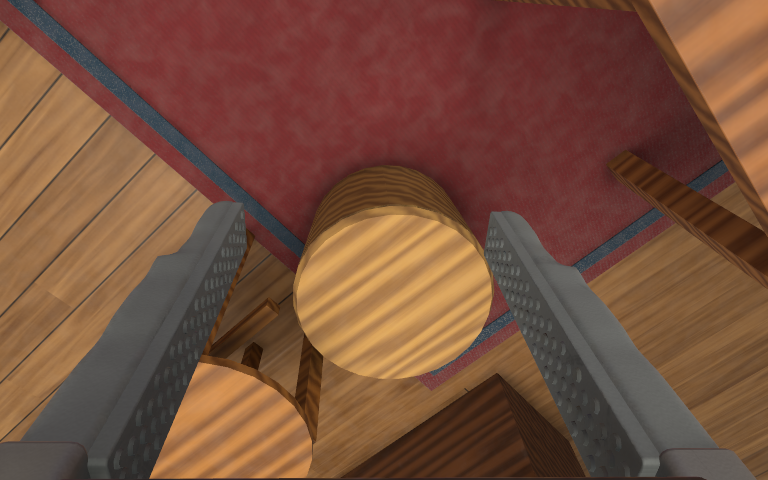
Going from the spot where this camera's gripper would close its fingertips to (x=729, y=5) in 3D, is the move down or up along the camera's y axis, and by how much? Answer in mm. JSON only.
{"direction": "up", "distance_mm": 200}

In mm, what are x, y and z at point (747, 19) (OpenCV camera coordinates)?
(320, -194, 438)

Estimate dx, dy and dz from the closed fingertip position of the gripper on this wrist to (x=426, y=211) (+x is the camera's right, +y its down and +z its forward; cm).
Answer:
(9.0, -5.3, 82.5)

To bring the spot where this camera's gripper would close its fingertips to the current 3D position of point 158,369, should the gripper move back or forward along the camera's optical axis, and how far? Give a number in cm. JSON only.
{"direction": "back", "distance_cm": 7.7}

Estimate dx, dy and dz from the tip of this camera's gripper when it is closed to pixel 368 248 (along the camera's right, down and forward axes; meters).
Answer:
(-0.026, 0.021, 0.837)

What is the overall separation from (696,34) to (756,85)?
0.08 meters

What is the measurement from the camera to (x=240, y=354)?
154.3cm

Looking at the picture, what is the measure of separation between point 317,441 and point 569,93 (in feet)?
4.47

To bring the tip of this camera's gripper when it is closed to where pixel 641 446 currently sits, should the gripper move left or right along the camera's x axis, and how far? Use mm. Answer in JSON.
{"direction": "right", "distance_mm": 47}

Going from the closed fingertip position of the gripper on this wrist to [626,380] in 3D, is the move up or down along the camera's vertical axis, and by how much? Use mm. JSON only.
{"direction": "down", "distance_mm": 30}

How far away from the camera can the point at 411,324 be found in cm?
109.6

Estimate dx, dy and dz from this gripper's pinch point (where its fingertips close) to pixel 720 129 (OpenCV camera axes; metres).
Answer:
(0.333, -0.104, 0.316)

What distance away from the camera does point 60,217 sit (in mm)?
1310

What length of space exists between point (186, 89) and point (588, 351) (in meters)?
1.24

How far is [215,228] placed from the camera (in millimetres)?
142

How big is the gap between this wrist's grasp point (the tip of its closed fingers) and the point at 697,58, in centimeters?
43.5

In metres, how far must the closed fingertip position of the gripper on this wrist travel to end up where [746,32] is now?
0.46

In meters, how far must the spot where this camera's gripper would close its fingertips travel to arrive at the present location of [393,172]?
1.06

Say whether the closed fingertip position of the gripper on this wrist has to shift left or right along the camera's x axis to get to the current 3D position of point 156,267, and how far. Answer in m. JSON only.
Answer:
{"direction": "left", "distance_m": 0.050}

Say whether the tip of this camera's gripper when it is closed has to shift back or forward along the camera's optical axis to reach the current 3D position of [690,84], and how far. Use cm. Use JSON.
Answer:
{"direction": "forward", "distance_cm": 30.3}
